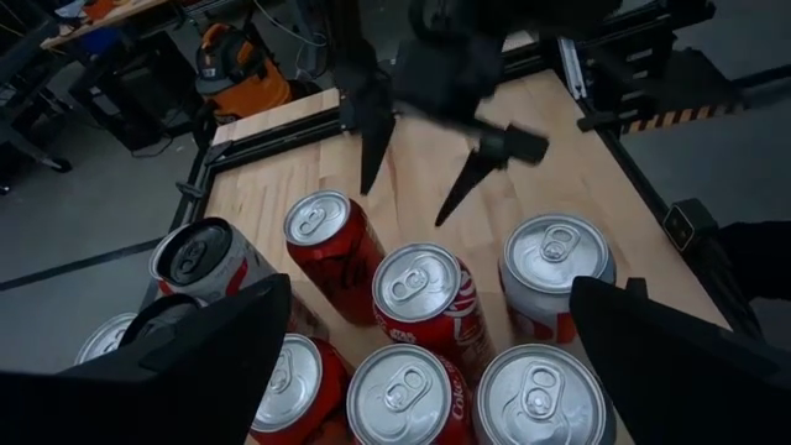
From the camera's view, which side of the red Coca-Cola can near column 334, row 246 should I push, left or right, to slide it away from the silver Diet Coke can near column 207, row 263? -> left
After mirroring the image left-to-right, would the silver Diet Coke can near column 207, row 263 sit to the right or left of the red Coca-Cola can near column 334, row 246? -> right
